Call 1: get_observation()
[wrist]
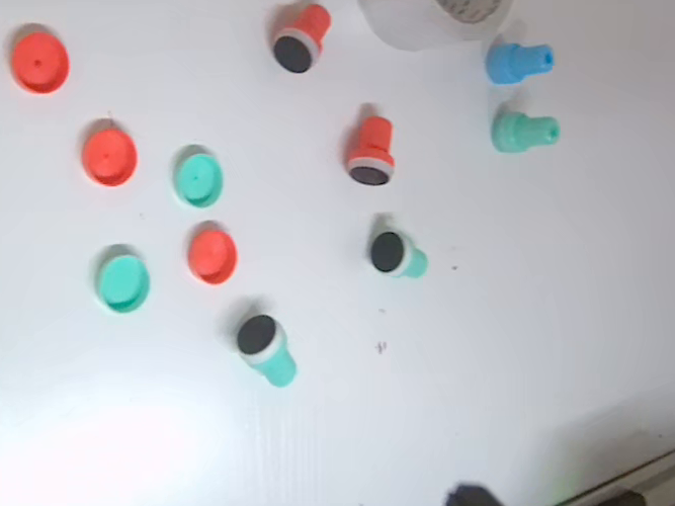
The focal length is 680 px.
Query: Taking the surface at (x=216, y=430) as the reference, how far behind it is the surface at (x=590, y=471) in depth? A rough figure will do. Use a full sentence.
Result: The extra depth of the surface at (x=590, y=471) over the surface at (x=216, y=430) is 23 centimetres.
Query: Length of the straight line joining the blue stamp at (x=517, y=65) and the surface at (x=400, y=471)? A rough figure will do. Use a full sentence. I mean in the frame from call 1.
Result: The 3D distance between the blue stamp at (x=517, y=65) and the surface at (x=400, y=471) comes to 26 centimetres.
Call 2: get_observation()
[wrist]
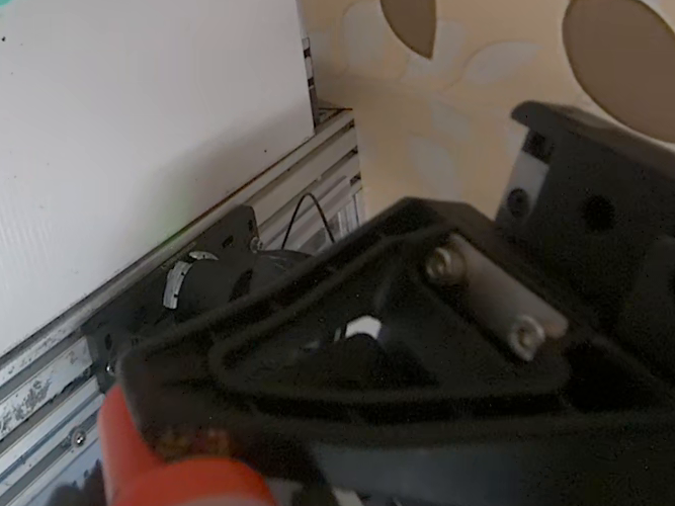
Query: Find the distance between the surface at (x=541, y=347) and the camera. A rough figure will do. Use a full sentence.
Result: In this image, the depth of the surface at (x=541, y=347) is roughly 13 centimetres.
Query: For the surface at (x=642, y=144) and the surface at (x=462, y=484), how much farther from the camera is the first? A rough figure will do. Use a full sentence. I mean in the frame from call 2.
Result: The surface at (x=642, y=144) is more remote from the camera than the surface at (x=462, y=484) by 3 centimetres.
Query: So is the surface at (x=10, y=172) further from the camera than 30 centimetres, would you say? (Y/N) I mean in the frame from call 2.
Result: Y
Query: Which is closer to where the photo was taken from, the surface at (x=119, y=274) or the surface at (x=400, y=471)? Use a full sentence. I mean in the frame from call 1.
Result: Weighing the surface at (x=119, y=274) against the surface at (x=400, y=471) for camera distance, the nearer is the surface at (x=119, y=274).
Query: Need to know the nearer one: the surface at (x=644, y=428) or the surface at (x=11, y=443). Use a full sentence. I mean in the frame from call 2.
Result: In the depth comparison of the surface at (x=644, y=428) and the surface at (x=11, y=443), the closer one is the surface at (x=644, y=428).
